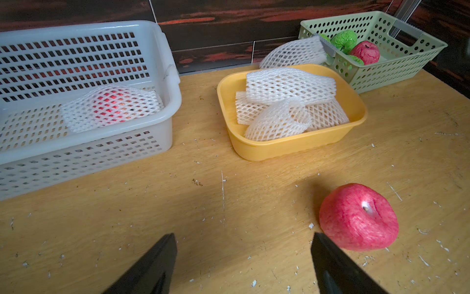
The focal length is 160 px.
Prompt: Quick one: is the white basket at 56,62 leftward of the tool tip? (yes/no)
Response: Yes.

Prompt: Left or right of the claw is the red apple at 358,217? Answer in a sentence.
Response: To bring the tool in line with the red apple at 358,217, nudge it right.

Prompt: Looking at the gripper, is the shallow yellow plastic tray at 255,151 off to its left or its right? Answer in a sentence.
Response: The shallow yellow plastic tray is positioned to the gripper's right.

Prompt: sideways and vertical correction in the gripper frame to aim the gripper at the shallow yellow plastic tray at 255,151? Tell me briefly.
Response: The gripper should go 2.2 centimeters right and 2.6 centimeters down.

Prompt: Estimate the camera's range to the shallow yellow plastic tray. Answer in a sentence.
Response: The shallow yellow plastic tray sits 24.5 centimeters from the camera.

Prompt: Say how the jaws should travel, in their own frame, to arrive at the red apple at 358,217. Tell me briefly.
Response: You'd move 12.6 centimeters right, 5.4 centimeters down and 6.5 centimeters forward.

